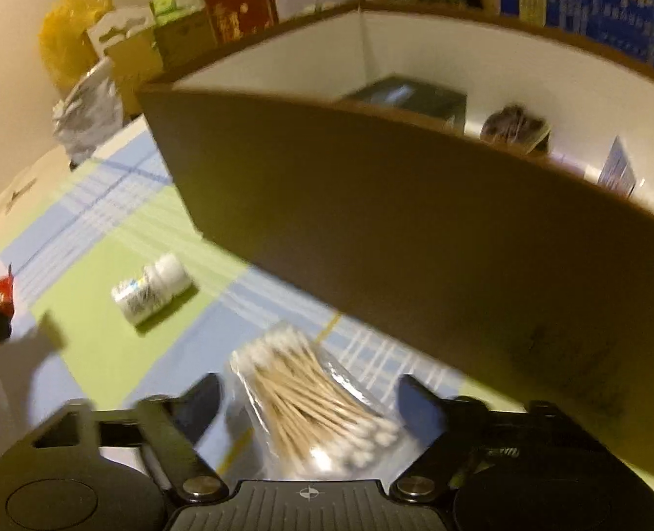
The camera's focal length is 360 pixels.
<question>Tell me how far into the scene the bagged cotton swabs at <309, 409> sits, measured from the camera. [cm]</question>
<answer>Around 14.3 cm</answer>
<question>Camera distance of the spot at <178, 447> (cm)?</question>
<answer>Around 6.6 cm</answer>
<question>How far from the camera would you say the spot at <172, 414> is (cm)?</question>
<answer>Around 8.5 cm</answer>
